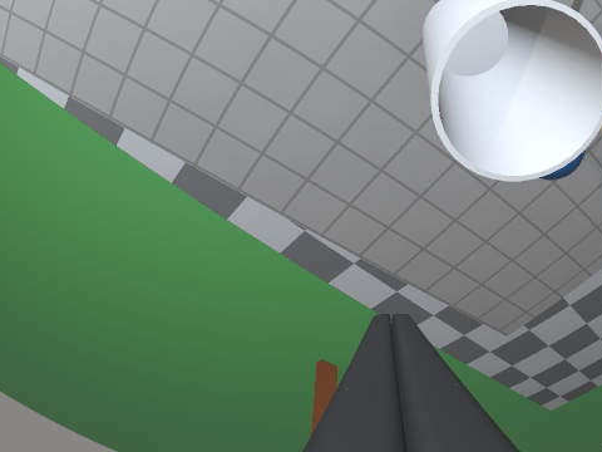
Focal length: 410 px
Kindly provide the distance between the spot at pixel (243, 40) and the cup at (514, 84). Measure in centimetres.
~16.9 centimetres
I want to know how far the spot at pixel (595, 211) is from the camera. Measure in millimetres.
~291 millimetres
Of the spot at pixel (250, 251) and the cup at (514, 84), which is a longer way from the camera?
The spot at pixel (250, 251)
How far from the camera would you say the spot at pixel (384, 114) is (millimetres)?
~266 millimetres
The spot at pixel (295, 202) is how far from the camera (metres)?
~0.321 metres
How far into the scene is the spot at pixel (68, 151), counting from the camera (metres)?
~1.257 metres
